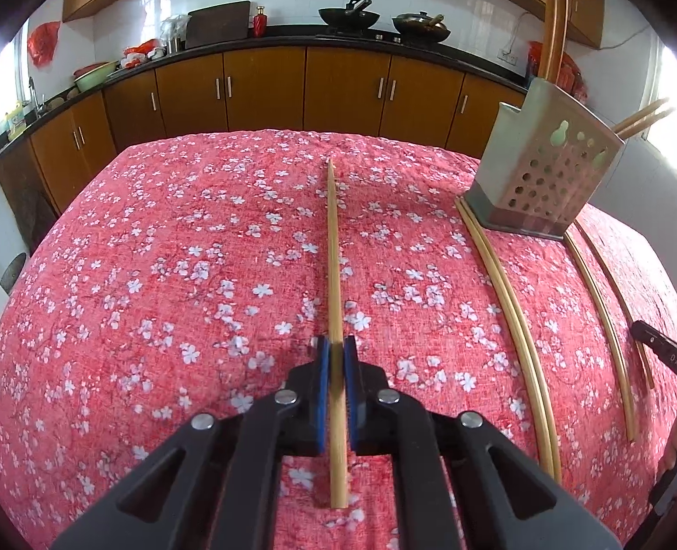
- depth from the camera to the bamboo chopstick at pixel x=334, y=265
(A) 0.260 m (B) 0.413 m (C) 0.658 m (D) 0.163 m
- D
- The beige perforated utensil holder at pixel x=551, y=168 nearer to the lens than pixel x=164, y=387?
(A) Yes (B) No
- B
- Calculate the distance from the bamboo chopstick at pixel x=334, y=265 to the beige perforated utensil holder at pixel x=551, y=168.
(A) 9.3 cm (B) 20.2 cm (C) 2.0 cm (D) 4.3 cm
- B
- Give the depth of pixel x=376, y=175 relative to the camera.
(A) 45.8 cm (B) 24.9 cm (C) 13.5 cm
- B
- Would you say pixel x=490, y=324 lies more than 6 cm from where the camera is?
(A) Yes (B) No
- A
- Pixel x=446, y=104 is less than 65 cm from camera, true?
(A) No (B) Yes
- A
